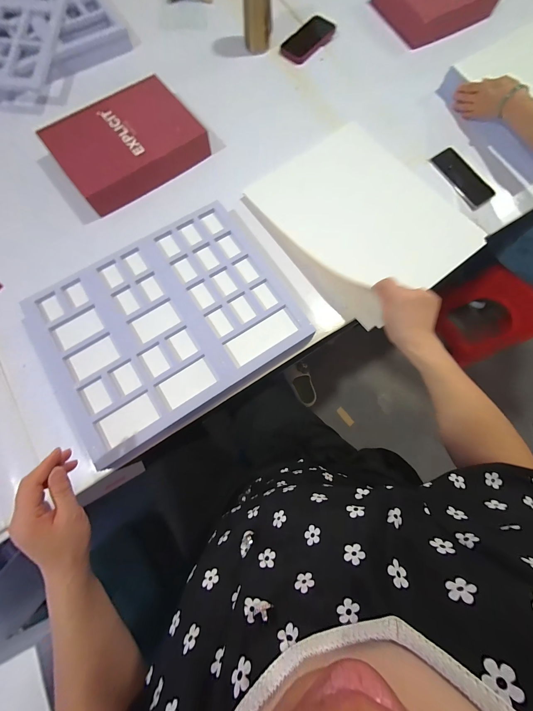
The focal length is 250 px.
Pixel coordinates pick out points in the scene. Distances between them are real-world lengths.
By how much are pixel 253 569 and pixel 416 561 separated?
13.7 centimetres

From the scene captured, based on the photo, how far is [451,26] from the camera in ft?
2.322

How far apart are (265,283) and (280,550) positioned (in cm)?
41.0

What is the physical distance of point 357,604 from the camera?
0.571 ft

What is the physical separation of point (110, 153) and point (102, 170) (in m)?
0.047

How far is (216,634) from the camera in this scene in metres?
0.205

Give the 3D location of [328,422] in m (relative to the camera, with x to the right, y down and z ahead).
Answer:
(0.322, 0.347, 1.297)

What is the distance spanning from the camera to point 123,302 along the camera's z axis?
1.565 ft

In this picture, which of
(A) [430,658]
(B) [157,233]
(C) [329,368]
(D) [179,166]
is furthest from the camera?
(C) [329,368]

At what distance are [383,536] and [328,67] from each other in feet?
3.508

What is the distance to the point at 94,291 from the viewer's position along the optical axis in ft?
1.578

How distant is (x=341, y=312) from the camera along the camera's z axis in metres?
0.536

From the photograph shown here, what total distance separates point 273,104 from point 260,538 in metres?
0.936

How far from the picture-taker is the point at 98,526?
35.28 inches

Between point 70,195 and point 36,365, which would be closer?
point 36,365

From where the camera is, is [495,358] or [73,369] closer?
[73,369]

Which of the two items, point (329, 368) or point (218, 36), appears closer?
point (218, 36)

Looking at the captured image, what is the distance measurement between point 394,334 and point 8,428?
0.700m

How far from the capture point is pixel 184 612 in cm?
23.5

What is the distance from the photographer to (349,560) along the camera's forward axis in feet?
0.655

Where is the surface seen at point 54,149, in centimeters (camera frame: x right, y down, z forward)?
(-46.3, -45.0, 55.0)

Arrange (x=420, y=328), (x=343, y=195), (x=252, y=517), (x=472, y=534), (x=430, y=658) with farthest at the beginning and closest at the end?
(x=343, y=195) → (x=420, y=328) → (x=252, y=517) → (x=472, y=534) → (x=430, y=658)

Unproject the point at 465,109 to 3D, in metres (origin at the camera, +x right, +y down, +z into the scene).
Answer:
(0.525, -0.649, 0.666)
